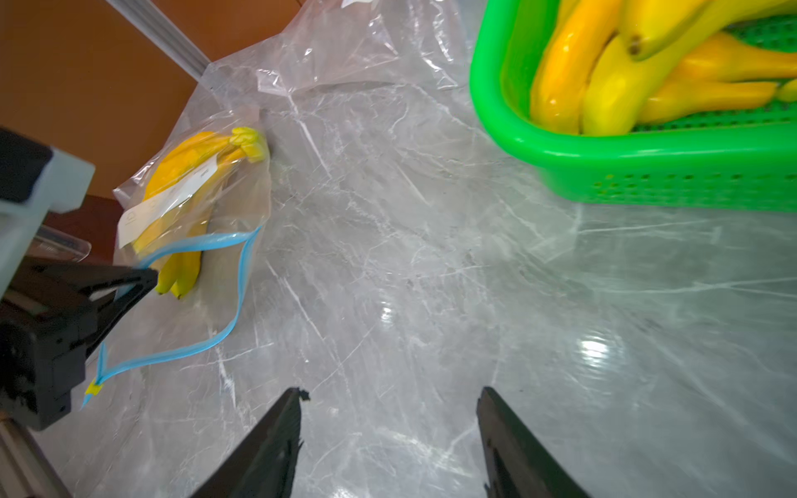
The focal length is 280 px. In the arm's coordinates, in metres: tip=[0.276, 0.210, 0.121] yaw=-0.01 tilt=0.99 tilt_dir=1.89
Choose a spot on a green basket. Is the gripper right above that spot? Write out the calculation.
Green basket: at (712, 159)
Going straight down, the gripper lands at: (464, 397)
Gap right in the image ≈ 0.111 m
Gap up in the image ≈ 0.069 m
Image right, in the arm's axes = (cos(yaw), sin(yaw)) = (cos(-0.01), sin(-0.01)) = (1.000, -0.010)
Image up, in the arm's axes = (-sin(yaw), cos(yaw)) = (0.010, 1.000)
Move = gap right * image right + gap up * image up = 0.111 * (1.000, -0.010) + 0.069 * (0.010, 1.000) = (0.112, 0.068) m
Goal = tip + move = (0.276, 0.210) + (0.112, 0.068) = (0.388, 0.278) m
Distance to move = sqrt(0.112^2 + 0.068^2) = 0.131 m
Lined up (within 0.02 m)? 0.131 >= 0.02, so no
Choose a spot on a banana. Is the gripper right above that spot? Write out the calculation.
Banana: at (577, 42)
Going straight down, the gripper lands at: (464, 397)
Gap right in the image ≈ 0.102 m
Gap up in the image ≈ 0.184 m
Image right, in the arm's axes = (cos(yaw), sin(yaw)) = (cos(-0.01), sin(-0.01)) = (1.000, -0.010)
Image up, in the arm's axes = (-sin(yaw), cos(yaw)) = (0.010, 1.000)
Move = gap right * image right + gap up * image up = 0.102 * (1.000, -0.010) + 0.184 * (0.010, 1.000) = (0.104, 0.183) m
Goal = tip + move = (0.276, 0.210) + (0.104, 0.183) = (0.380, 0.393) m
Distance to move = sqrt(0.104^2 + 0.183^2) = 0.210 m
Lined up (within 0.02 m)? 0.210 >= 0.02, so no
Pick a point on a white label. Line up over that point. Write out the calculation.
White label: at (137, 218)
Going straight down, the gripper lands at: (464, 397)
Gap right in the image ≈ -0.358 m
Gap up in the image ≈ 0.172 m
Image right, in the arm's axes = (cos(yaw), sin(yaw)) = (cos(-0.01), sin(-0.01)) = (1.000, -0.010)
Image up, in the arm's axes = (-sin(yaw), cos(yaw)) = (0.010, 1.000)
Move = gap right * image right + gap up * image up = -0.358 * (1.000, -0.010) + 0.172 * (0.010, 1.000) = (-0.356, 0.176) m
Goal = tip + move = (0.276, 0.210) + (-0.356, 0.176) = (-0.080, 0.386) m
Distance to move = sqrt((-0.356)^2 + 0.176^2) = 0.397 m
Lined up before the move (within 0.02 m)? 0.397 >= 0.02, so no
